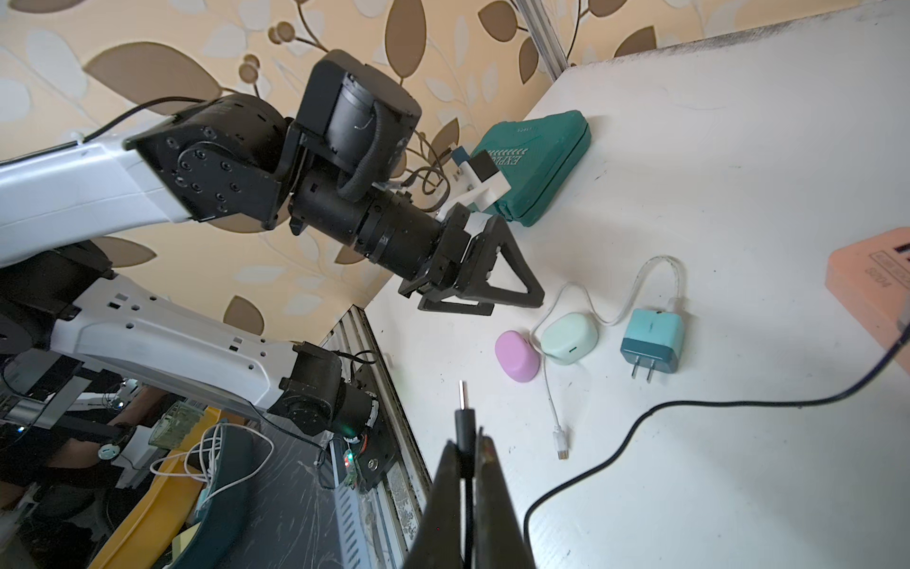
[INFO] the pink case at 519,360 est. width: 4 cm
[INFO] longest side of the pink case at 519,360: 6 cm
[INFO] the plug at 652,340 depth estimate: 27 cm
